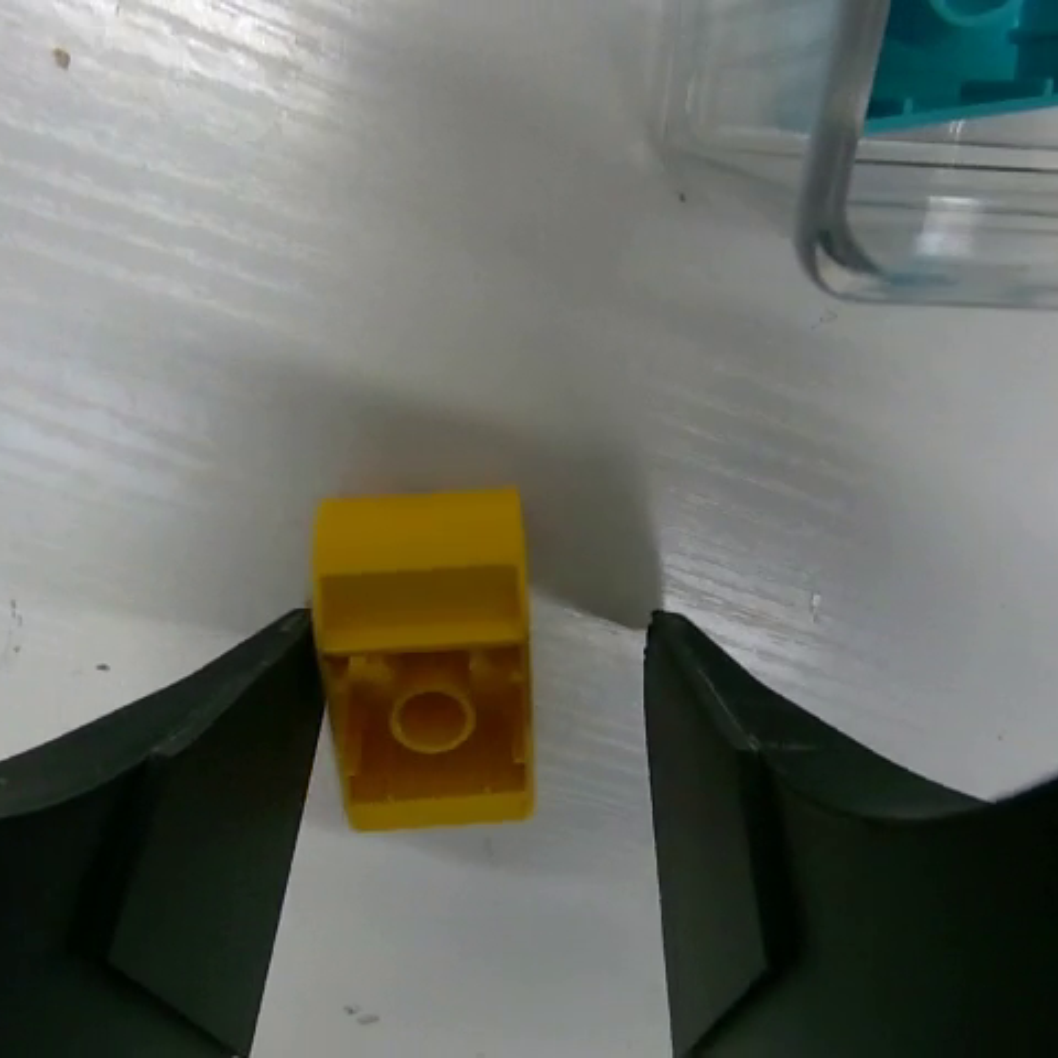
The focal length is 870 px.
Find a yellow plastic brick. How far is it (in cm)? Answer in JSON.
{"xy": [417, 574], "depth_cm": 12.1}
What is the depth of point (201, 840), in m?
0.09
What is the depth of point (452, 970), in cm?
19.3
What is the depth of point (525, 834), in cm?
17.5
